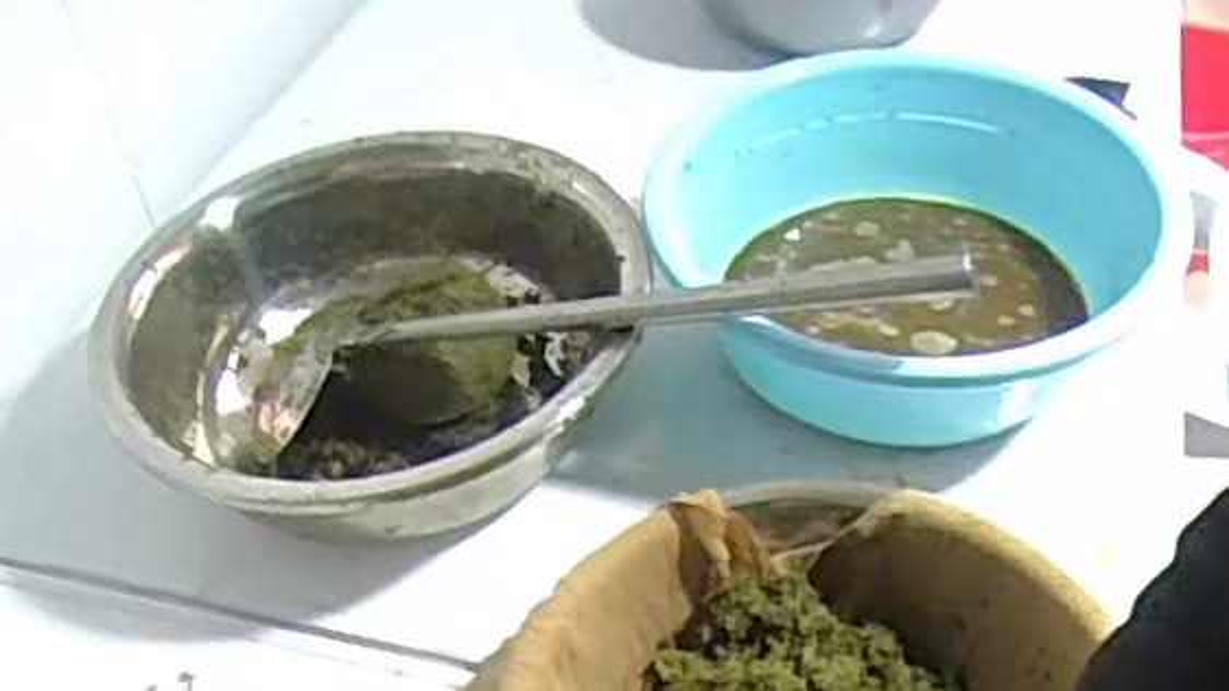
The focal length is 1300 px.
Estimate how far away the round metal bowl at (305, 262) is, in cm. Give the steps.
Opposite edges: (92, 332), (644, 332)
Physical span ≈ 36.1 cm
Span in the image = 644 - 92 = 552 px
Depth = focal length × physical span / span in the image = 1300 × 36.1 / 552 = 85.0 cm
